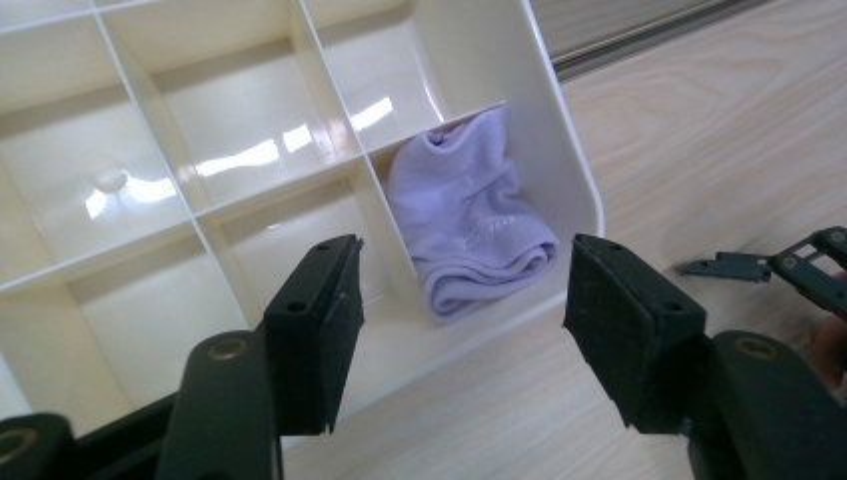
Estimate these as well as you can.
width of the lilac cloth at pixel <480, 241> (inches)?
Measured across, the lilac cloth at pixel <480, 241> comes to 1.9 in.
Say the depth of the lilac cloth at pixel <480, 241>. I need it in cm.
The lilac cloth at pixel <480, 241> has a depth from the camera of 16.5 cm.
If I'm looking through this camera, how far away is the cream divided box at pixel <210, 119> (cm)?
The range from the camera to the cream divided box at pixel <210, 119> is 17.5 cm.
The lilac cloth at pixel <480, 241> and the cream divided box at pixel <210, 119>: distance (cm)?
From the lilac cloth at pixel <480, 241> to the cream divided box at pixel <210, 119> it is 11.9 cm.
